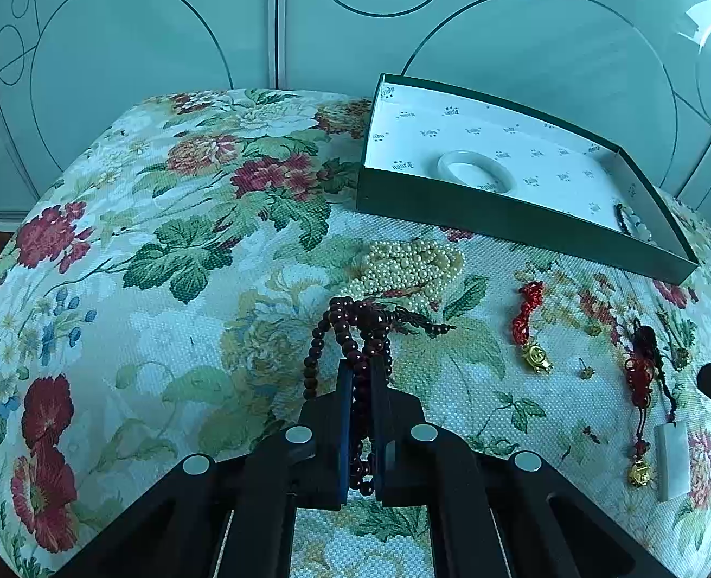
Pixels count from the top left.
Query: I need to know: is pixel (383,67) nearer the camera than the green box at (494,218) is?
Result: Nope.
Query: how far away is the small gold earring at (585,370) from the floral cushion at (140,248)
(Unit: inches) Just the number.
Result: 11.4
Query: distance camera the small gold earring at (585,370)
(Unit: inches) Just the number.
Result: 6.2
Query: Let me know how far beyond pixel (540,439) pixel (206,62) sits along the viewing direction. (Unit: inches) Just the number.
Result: 8.4
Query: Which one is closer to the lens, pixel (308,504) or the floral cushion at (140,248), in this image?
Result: pixel (308,504)
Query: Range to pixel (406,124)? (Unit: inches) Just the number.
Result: 12.0
